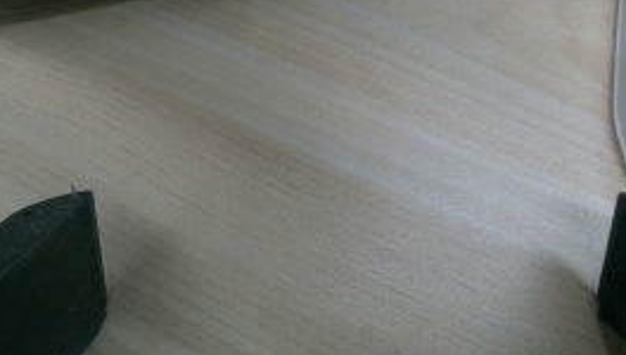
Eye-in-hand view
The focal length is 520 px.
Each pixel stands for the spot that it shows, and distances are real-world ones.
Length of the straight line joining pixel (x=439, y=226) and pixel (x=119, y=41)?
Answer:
Close to 87 mm.
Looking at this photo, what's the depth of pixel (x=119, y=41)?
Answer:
Roughly 124 mm from the viewpoint.
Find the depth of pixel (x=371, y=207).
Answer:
105 mm from the camera.
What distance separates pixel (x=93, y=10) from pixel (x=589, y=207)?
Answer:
They're about 124 mm apart.
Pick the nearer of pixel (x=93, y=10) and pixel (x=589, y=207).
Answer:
Pixel (x=589, y=207).
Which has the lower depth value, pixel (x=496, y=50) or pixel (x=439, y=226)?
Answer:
Pixel (x=439, y=226) is closest.
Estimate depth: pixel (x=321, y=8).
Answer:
Estimated at 130 mm.
